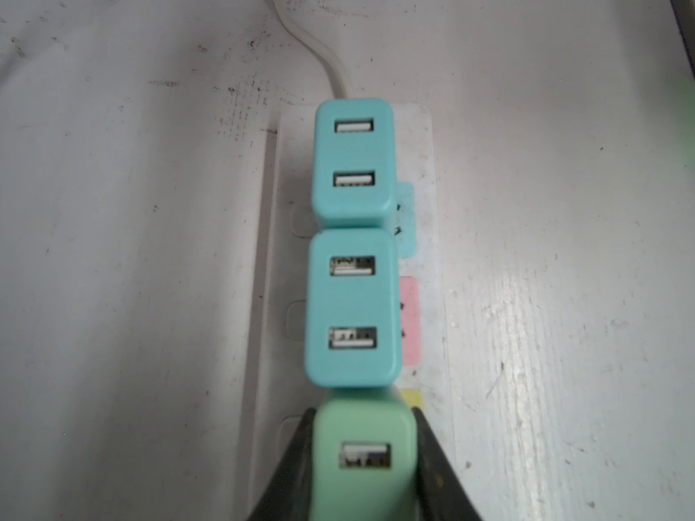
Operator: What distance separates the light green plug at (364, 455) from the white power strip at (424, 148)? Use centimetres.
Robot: ~12.2 cm
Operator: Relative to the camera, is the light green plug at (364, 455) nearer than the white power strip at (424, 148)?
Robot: yes
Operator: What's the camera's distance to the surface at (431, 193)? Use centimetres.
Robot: ~13.3 cm
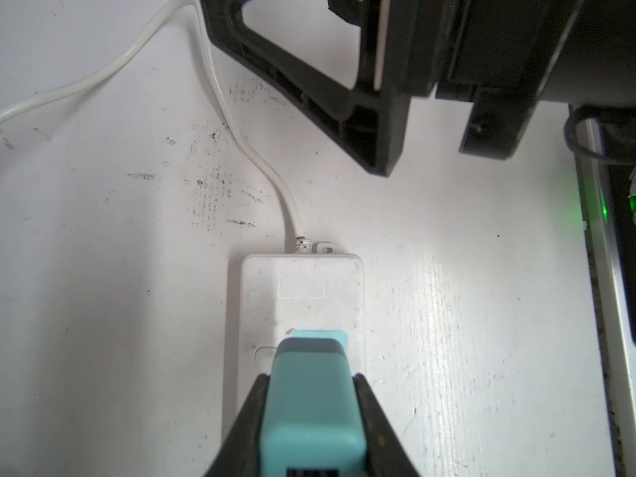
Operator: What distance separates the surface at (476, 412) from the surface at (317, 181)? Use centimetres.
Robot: ~19.0 cm
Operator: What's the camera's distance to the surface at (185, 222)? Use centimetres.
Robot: ~20.0 cm
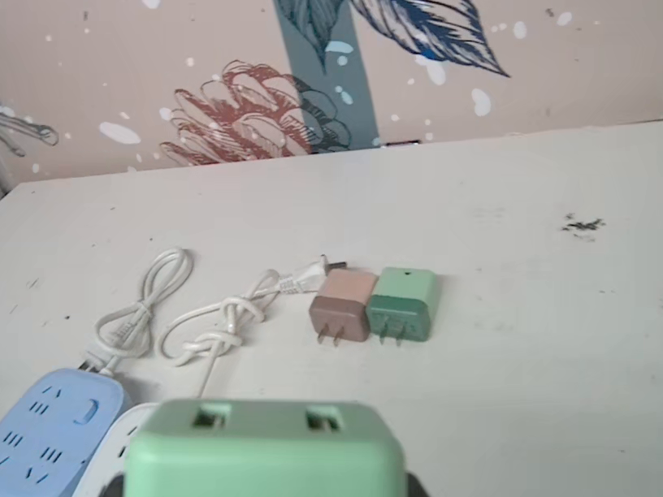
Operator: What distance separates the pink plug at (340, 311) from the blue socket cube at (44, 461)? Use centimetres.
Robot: ~22.0 cm
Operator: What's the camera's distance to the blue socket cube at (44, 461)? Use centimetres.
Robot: ~35.5 cm
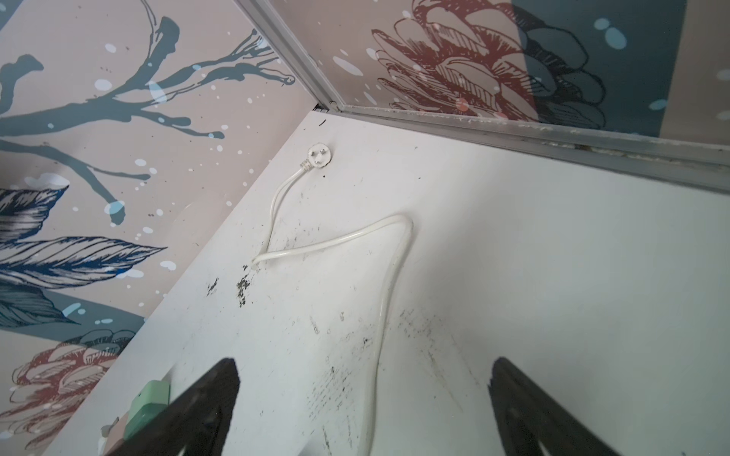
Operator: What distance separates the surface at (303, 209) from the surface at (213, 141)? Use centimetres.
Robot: ~27.6 cm
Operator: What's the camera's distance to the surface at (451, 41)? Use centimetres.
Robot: ~24.1 cm
